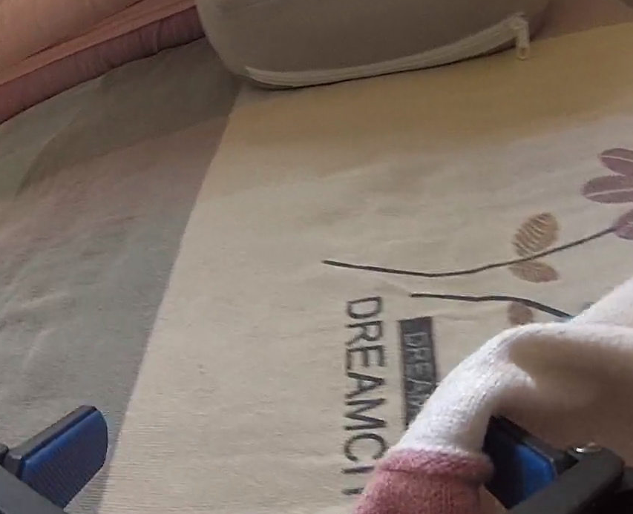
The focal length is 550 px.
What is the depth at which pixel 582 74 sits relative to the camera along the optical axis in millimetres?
320

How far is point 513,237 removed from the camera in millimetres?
241

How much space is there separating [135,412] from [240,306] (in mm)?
70

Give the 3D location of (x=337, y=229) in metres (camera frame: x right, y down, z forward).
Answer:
(0.010, -0.014, 0.279)

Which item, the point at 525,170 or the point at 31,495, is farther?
the point at 525,170

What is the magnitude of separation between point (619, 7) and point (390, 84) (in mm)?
219

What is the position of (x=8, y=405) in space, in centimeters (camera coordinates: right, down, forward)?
(-16.6, 7.9, 25.8)

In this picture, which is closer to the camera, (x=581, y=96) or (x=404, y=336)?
(x=404, y=336)

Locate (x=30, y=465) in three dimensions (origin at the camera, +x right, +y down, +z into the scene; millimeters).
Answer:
(-56, 40, 92)

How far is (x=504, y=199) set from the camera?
261 millimetres

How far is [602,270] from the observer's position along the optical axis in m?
0.209

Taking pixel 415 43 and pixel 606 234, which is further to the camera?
pixel 415 43

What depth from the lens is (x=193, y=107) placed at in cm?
47.1

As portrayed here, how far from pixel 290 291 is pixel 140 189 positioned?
7.30 inches

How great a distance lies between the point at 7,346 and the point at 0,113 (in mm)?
599

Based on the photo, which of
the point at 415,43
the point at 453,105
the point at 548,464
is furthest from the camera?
the point at 415,43

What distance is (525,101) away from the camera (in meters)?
0.317

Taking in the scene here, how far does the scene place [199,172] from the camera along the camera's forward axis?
0.373 meters

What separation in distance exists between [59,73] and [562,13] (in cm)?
64.6

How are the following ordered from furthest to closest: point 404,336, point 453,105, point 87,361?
1. point 453,105
2. point 87,361
3. point 404,336

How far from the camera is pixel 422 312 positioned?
0.224m

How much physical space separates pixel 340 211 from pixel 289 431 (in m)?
0.129

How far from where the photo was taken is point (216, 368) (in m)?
0.233
